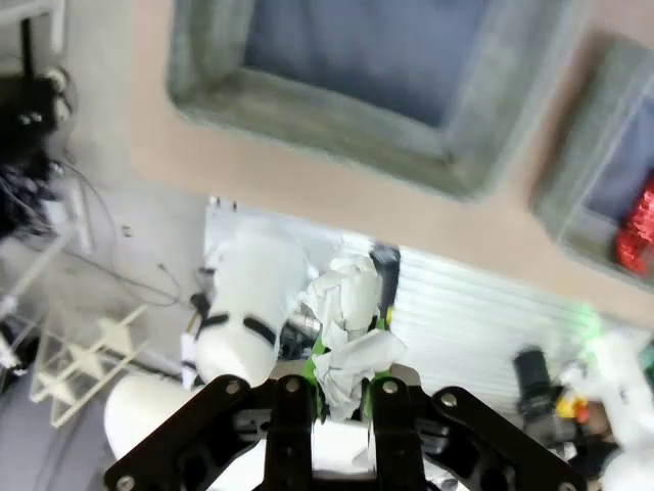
Compute the depth difference, the spot at [135, 60] minus the paper at [347, 328]. I need it in centimetres.
about 19.6 cm
Report the depth value at the spot at [373, 155]. I need it in centimetres.
about 30.4 cm
depth of the spot at [335, 376]
I need it in centimetres.
about 11.6 cm
What's the camera's distance to the spot at [351, 46] in centimetres?
about 30.0 cm
How much distance lies between the paper at [347, 328] and the spot at [351, 46], point to point in centimetres?
about 27.3 cm
What's the depth of the spot at [565, 410] in this frame in centimetres?
about 78.2 cm
In the actual world, the spot at [335, 376] is how far from the spot at [565, 410] in centimetres?
about 98.5 cm
If I'm looking through this camera, how far away is the spot at [101, 376] in centimetres?
about 182.4 cm
